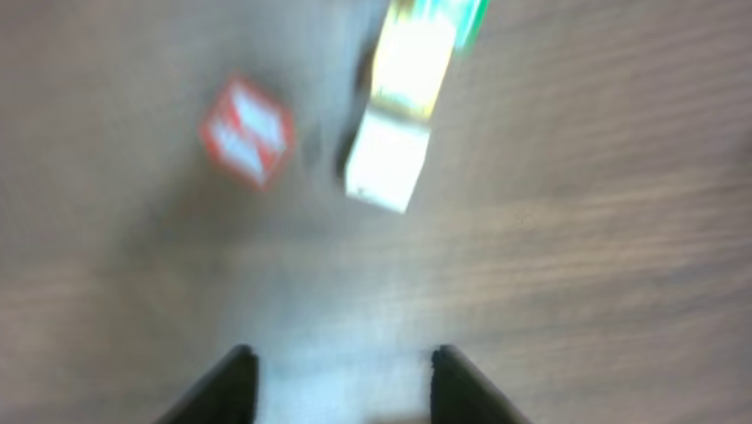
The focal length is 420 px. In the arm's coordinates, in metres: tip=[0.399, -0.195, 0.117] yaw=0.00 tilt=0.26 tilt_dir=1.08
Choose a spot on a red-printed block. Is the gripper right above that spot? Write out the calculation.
Red-printed block: at (248, 124)
Going straight down, the gripper lands at: (305, 231)
Gap right in the picture ≈ -0.024 m
Gap up in the picture ≈ 0.053 m
Picture right, in the arm's axes = (cos(yaw), sin(yaw)) = (cos(0.00), sin(0.00)) = (1.000, 0.000)
Picture up, in the arm's axes = (-sin(yaw), cos(yaw)) = (0.000, 1.000)
Move = gap right × picture right + gap up × picture up = -0.024 × (1.000, 0.000) + 0.053 × (0.000, 1.000) = (-0.024, 0.053) m
Target = tip + move = (0.399, -0.195) + (-0.024, 0.053) = (0.375, -0.142) m
Length of the move = √((-0.024)² + 0.053²) = 0.058 m
Lined up (within 0.02 m)? 0.058 ≥ 0.02, so no
